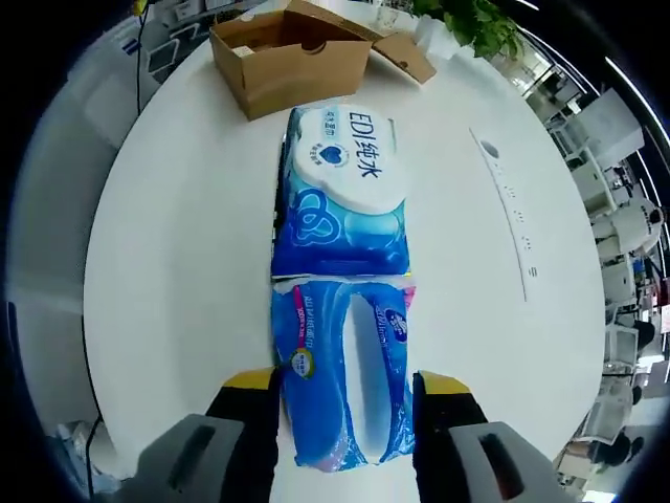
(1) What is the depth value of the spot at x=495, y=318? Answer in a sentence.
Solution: From the lens, the spot at x=495, y=318 is about 20.5 cm away.
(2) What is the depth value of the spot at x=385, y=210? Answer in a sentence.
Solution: From the lens, the spot at x=385, y=210 is about 12.5 cm away.
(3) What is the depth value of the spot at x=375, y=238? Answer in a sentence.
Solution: From the lens, the spot at x=375, y=238 is about 13.1 cm away.
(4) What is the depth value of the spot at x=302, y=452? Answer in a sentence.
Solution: From the lens, the spot at x=302, y=452 is about 10.2 cm away.
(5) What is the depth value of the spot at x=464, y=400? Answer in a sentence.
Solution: From the lens, the spot at x=464, y=400 is about 6.8 cm away.
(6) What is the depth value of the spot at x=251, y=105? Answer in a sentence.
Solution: From the lens, the spot at x=251, y=105 is about 17.6 cm away.
